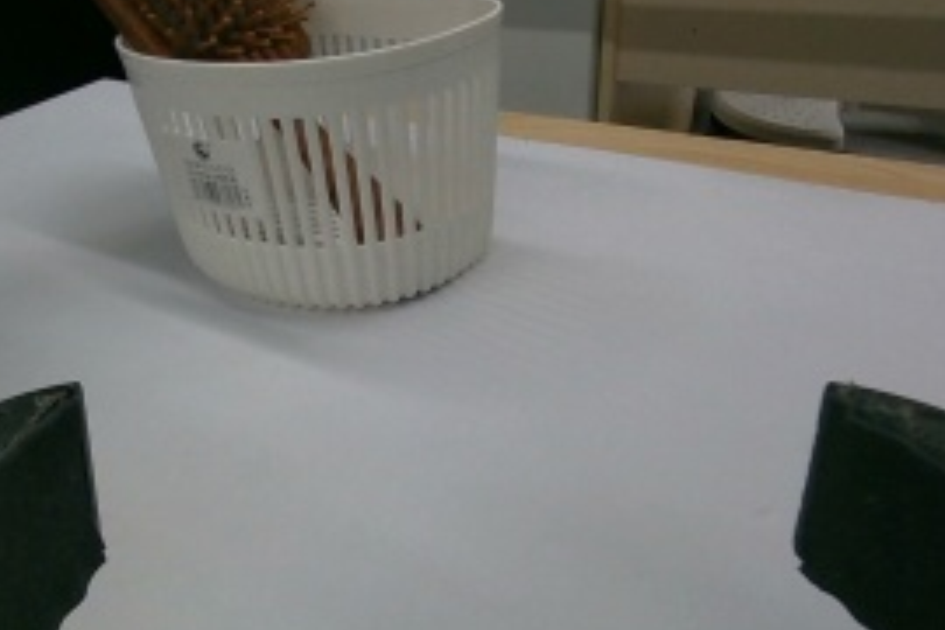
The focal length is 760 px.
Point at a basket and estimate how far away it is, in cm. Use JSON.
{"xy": [323, 152], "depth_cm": 26.8}
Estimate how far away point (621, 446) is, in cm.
23.5
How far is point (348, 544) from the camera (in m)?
0.215
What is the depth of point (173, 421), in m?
0.266
